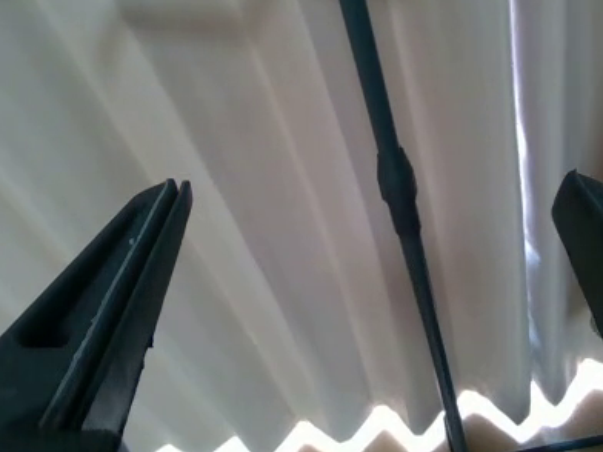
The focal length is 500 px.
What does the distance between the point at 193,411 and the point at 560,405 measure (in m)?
0.782

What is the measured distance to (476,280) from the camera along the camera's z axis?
2.732ft

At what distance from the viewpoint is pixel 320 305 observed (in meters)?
0.875

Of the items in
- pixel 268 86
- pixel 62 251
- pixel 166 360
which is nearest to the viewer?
pixel 268 86

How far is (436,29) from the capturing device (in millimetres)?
563

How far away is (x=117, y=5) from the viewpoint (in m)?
0.512

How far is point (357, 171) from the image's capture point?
661 millimetres

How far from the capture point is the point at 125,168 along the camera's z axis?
70.3 centimetres

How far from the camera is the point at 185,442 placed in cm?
120.6

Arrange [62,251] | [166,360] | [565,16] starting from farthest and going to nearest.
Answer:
[166,360] → [62,251] → [565,16]

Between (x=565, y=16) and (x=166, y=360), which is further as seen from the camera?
(x=166, y=360)

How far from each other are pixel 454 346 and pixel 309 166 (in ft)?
1.751

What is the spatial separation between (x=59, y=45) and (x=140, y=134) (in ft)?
0.431

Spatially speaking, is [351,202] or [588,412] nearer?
[351,202]

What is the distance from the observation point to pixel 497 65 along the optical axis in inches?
21.89

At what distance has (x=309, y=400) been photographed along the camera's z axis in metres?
1.066

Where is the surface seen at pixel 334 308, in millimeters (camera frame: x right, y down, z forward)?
(60, 144, 895)

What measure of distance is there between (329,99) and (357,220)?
0.676ft

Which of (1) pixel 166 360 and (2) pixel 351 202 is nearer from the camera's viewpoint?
(2) pixel 351 202

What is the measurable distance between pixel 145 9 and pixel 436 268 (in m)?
0.584

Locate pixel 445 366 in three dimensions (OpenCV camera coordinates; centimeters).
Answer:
(19.2, 18.7, 66.5)

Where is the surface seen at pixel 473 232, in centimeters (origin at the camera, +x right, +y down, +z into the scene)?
(26.3, 1.0, 76.0)

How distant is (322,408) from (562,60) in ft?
2.664
